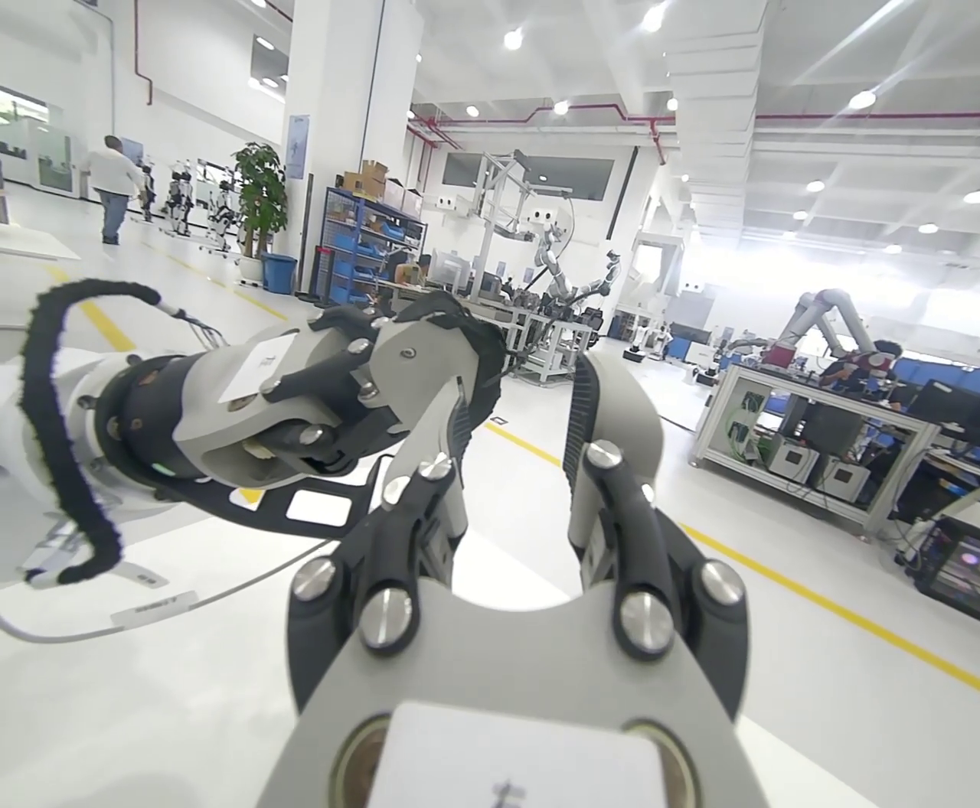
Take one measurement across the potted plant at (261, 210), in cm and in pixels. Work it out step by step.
True size ≈ 50.7 cm
Edge pixels: (240, 212), (286, 209)
Size in pixels = sqrt((286 - 240)^2 + (212 - 209)^2) = 46 px
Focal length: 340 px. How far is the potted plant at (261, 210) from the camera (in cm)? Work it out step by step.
Distance = focal length * true size / size in pixels = 340 * 50.7 / 46 = 374.7 cm
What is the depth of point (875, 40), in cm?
306.6
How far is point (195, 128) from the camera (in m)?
5.48
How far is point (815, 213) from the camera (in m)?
5.52
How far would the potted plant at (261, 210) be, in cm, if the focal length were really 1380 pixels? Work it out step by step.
Distance = focal length * true size / size in pixels = 1380 * 50.7 / 46 = 1521.0 cm
